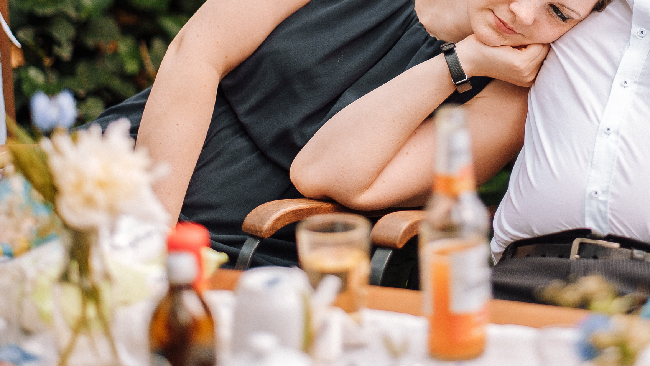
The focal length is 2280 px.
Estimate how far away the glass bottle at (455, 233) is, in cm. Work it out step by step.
Edges: (447, 105), (460, 359)
Actual size ≈ 23.5 cm
Apparent size = √((460 - 447)² + (359 - 105)²) = 254 px
Distance = focal length · actual size / apparent size = 2280 · 23.5 / 254 = 210.9 cm
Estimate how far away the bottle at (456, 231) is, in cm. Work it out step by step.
Edges: (449, 106), (457, 360)
Actual size ≈ 23.5 cm
Apparent size = √((457 - 449)² + (360 - 106)²) = 254 px
Distance = focal length · actual size / apparent size = 2280 · 23.5 / 254 = 210.9 cm
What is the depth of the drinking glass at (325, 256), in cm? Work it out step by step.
Edges: (346, 213), (346, 312)
Actual size ≈ 9.7 cm
Apparent size = 312 - 213 = 99 px
Distance = focal length · actual size / apparent size = 2280 · 9.7 / 99 = 223.4 cm
